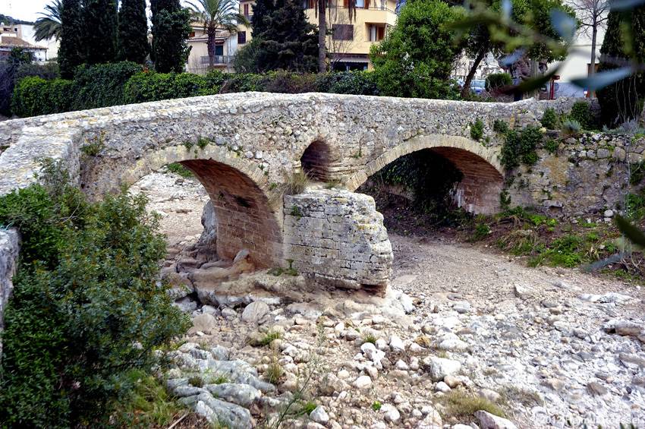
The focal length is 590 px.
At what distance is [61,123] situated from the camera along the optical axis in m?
8.59

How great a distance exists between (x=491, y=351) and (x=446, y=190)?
8084mm

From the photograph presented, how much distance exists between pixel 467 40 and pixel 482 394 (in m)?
12.9

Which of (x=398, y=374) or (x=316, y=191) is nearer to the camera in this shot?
(x=398, y=374)

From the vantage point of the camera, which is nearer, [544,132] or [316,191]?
[316,191]

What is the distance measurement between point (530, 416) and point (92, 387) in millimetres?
5267

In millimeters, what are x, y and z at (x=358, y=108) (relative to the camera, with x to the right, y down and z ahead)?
(724, -2118, 11914)

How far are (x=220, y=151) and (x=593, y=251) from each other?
8.46 m

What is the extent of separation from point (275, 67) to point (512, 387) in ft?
64.7

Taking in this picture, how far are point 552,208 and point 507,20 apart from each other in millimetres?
14710

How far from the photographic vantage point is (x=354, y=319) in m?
10.1

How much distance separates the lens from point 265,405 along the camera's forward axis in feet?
22.5

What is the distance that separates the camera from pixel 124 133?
8.88 meters

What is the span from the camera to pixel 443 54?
686 inches

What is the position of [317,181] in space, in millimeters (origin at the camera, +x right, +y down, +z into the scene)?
(-99, -657, 11945)

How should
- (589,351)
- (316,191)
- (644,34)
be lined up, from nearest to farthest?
(589,351) → (316,191) → (644,34)

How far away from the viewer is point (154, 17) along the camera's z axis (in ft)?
83.0

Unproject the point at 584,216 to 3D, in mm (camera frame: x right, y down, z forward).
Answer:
(6527, 38, 14773)

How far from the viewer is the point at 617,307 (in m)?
10.8

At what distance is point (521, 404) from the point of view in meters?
7.67

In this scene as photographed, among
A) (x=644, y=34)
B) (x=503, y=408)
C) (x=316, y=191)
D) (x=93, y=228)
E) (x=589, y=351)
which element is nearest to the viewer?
(x=93, y=228)

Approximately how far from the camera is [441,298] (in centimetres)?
1165

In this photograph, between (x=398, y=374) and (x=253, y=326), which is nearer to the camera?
(x=398, y=374)
